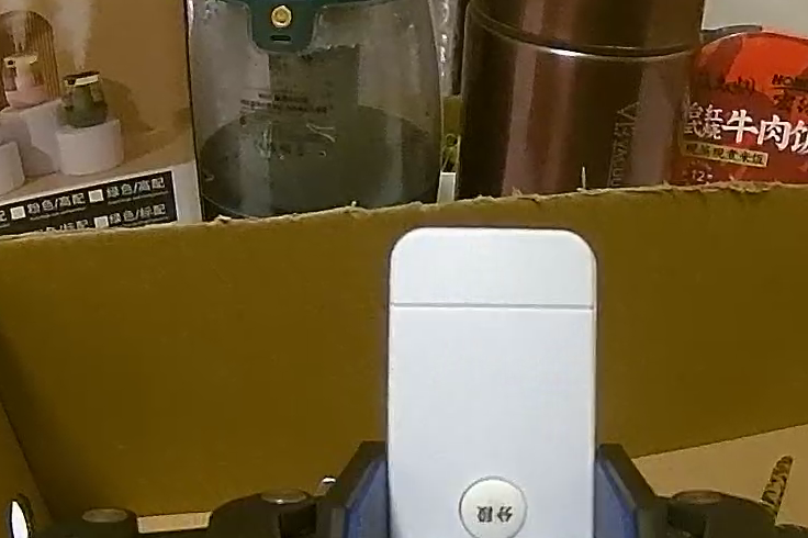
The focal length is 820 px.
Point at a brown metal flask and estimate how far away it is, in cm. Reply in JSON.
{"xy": [579, 49], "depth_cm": 35.1}
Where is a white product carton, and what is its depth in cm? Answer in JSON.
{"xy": [24, 82], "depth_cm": 26.8}
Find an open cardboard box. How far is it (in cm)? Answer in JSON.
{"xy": [321, 324], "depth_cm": 24.9}
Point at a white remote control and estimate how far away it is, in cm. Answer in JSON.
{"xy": [491, 445], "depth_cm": 14.2}
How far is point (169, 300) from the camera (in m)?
0.230
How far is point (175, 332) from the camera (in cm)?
23.6
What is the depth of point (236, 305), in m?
0.237
